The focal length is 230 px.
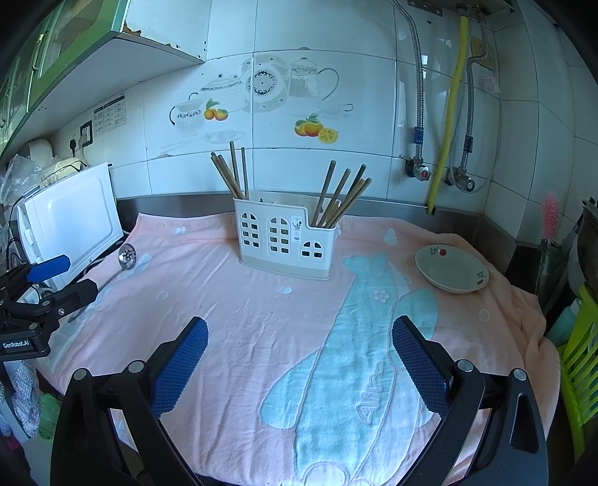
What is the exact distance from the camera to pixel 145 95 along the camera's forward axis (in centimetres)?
41.2

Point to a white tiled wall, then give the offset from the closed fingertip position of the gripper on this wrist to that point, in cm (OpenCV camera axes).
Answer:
(299, 56), offset (0.1, -47.9, 24.3)

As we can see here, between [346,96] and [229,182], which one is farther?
[346,96]

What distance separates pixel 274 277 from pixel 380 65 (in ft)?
1.743

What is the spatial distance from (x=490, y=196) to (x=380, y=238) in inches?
14.70

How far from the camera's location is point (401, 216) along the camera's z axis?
52.2 cm

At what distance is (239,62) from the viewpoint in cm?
38.4

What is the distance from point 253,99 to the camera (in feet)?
1.423

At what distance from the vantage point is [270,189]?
54.7 cm

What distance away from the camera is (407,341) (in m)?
0.090

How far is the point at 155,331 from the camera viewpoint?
0.991ft

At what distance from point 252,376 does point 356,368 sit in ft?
0.442

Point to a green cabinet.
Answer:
(49, 56)

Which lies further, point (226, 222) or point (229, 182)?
point (226, 222)

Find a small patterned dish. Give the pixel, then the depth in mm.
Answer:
(451, 269), 447 mm

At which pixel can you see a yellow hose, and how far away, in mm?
(449,112), 353 mm

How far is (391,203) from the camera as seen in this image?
0.511 meters

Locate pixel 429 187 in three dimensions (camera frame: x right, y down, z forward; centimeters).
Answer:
(33.4, -17.0, 50.1)

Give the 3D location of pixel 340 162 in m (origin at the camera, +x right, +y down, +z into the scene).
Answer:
(0.098, -0.213, 0.499)

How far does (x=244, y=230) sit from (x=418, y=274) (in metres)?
0.374
